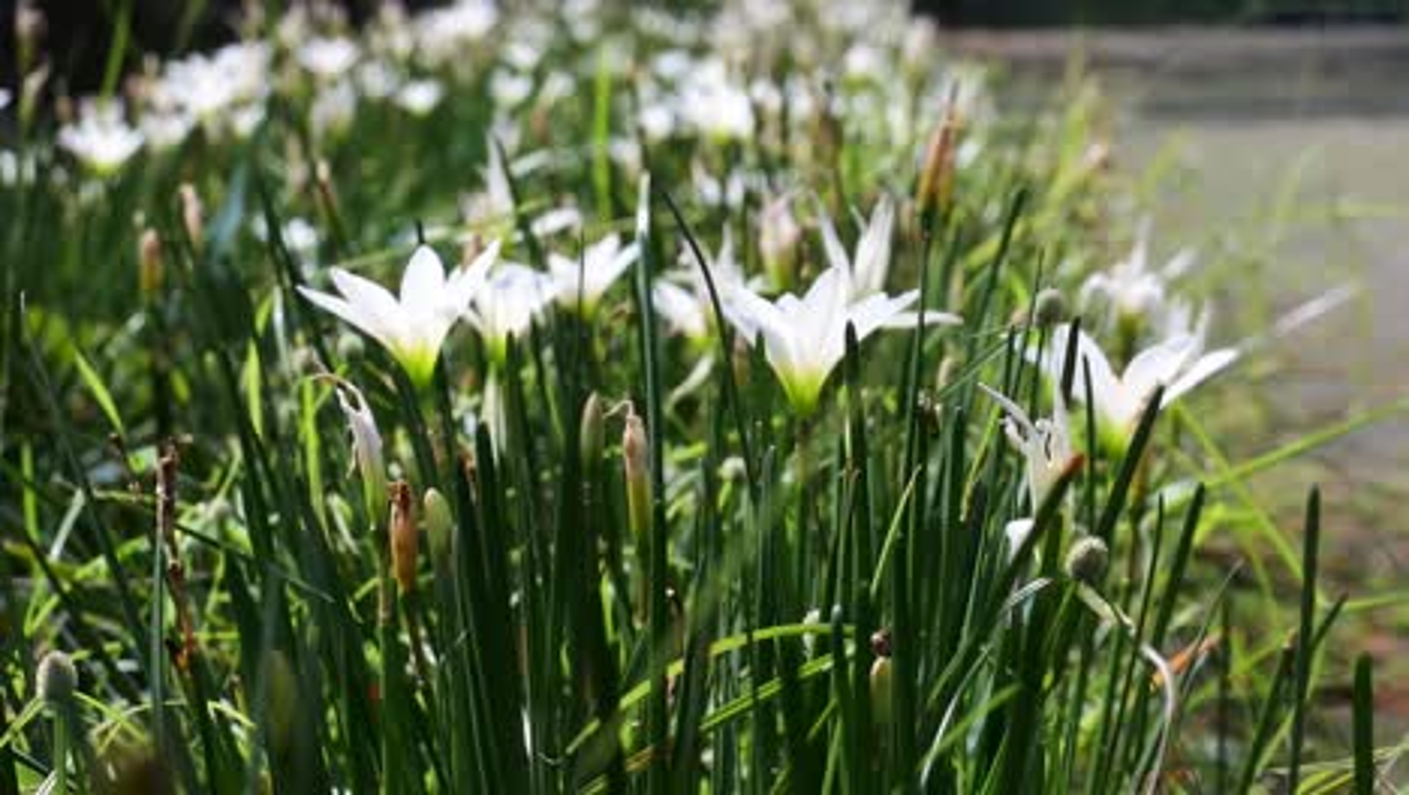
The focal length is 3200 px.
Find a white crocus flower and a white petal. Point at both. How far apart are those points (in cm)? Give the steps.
White crocus flower: pixel (817, 329), depth: about 76.8 cm
White petal: pixel (874, 251), depth: about 86.5 cm
Offset across the image: about 3.0 cm
Depth offset = 86.5 - 76.8 = 9.7 cm
Distance = sqrt(offset across the image^2 + depth offset^2) = sqrt(3.0^2 + 9.7^2) = 10.2 cm
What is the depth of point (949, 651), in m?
0.73
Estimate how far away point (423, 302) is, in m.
0.77
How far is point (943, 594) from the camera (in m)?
0.73
